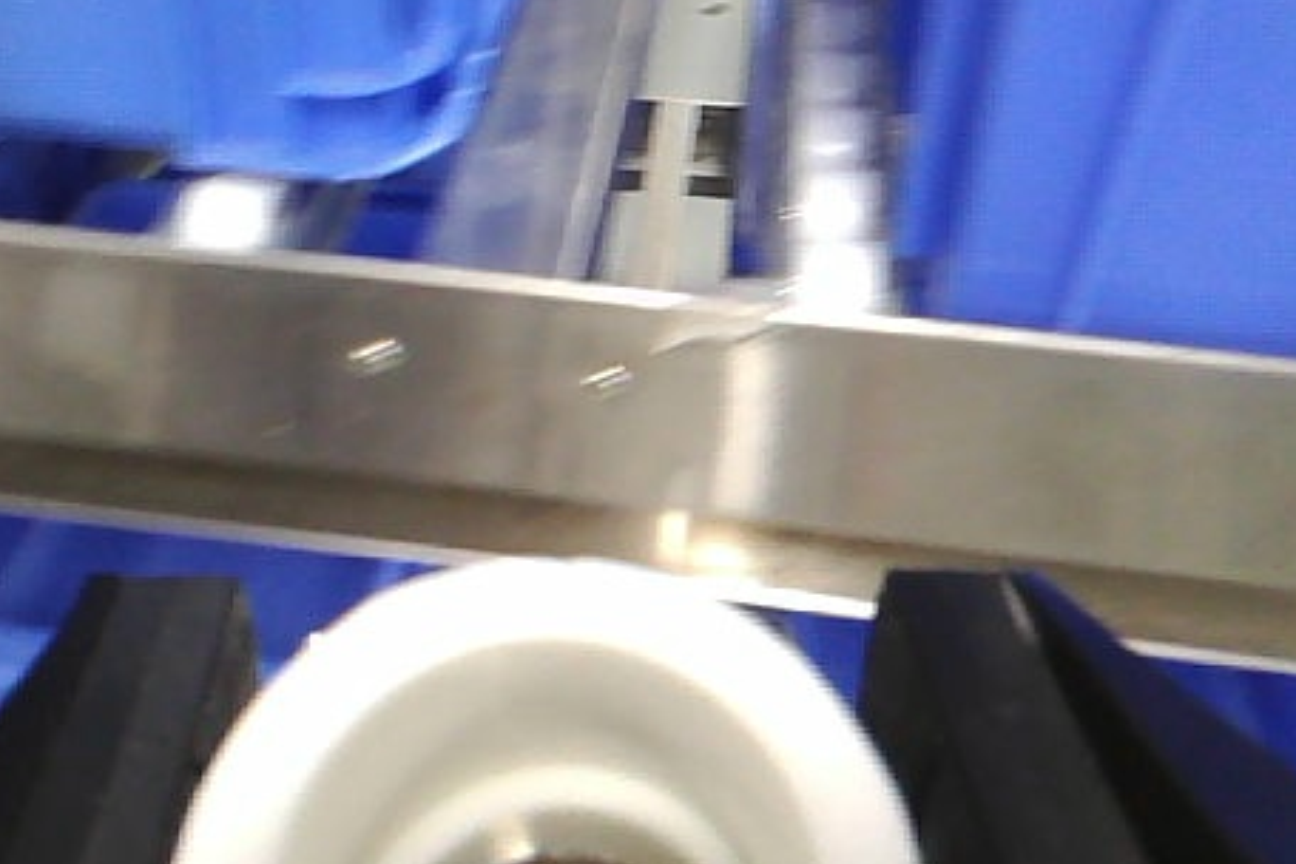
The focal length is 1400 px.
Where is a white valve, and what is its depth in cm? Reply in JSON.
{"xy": [552, 797], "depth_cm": 9.9}
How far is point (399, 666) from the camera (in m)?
0.09
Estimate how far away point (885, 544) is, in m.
0.34
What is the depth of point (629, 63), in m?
0.45
